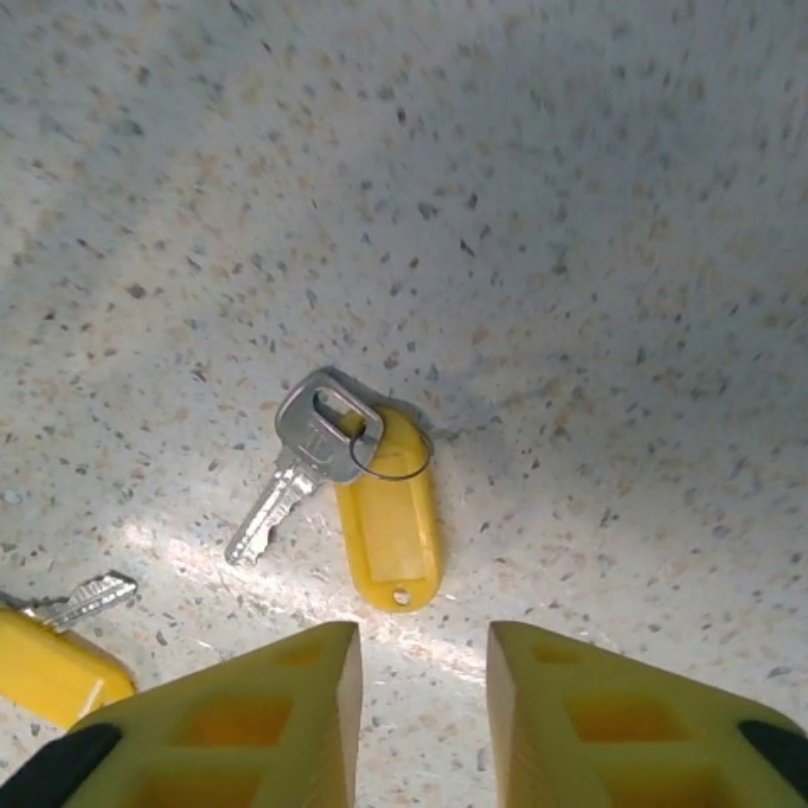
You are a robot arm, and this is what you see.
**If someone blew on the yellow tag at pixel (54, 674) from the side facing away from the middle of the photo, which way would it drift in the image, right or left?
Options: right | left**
right

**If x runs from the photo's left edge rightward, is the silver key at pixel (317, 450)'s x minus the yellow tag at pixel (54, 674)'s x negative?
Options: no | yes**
no

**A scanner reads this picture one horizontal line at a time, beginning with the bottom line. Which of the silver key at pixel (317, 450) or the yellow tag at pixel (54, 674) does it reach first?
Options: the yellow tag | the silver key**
the yellow tag

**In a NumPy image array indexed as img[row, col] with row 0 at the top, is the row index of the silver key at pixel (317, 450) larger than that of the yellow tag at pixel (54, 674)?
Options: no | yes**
no

